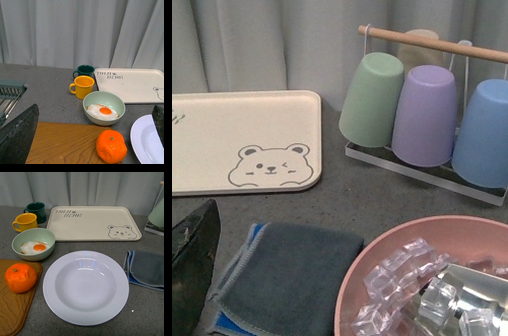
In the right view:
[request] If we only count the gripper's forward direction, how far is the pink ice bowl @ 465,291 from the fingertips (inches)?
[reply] Around 5.0 inches
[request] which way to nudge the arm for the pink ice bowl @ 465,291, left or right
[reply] Right
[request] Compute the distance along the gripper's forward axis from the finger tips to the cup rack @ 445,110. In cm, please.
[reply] Around 33.4 centimeters
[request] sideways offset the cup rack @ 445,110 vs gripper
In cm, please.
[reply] Right 10.8 centimeters
